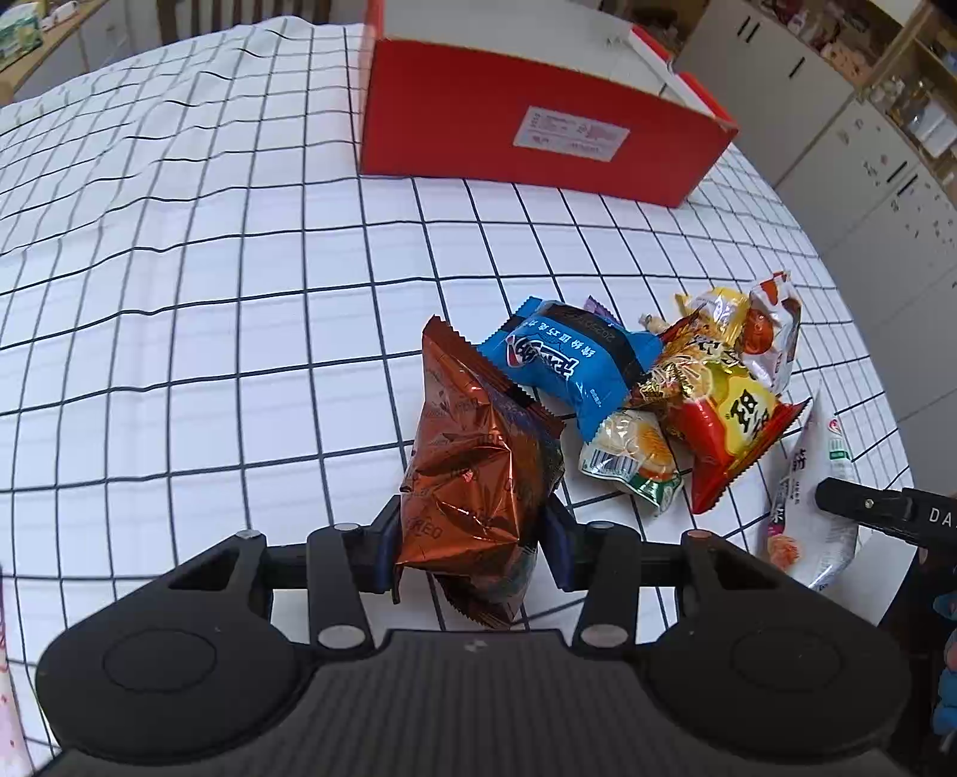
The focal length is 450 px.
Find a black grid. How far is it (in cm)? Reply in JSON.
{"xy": [221, 303], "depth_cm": 20.9}
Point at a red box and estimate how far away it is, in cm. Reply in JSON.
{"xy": [473, 87], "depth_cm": 21.5}
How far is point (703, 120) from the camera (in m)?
0.244
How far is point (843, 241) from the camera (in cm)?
132.6
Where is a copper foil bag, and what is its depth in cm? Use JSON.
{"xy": [486, 465], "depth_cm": 12.5}
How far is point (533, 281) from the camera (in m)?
0.266
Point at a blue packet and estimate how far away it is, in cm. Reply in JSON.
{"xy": [560, 349], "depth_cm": 19.6}
